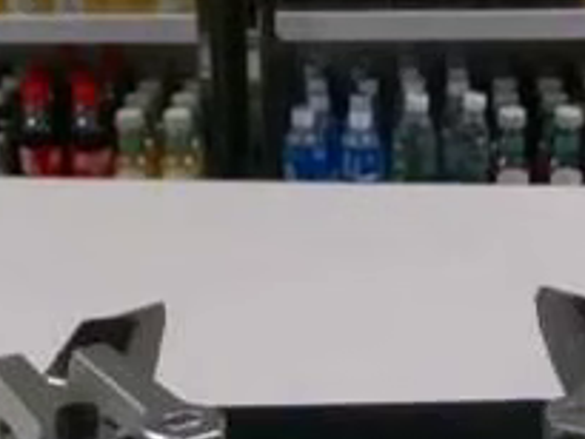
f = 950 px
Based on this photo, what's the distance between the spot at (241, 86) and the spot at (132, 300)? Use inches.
29.7 in.
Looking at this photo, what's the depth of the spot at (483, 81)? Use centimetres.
147.0 cm.
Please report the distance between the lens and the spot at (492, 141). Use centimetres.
135.4 cm.
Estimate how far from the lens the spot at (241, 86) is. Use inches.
48.4 in.
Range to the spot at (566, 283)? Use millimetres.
509 mm.
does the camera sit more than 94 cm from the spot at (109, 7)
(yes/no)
Yes.
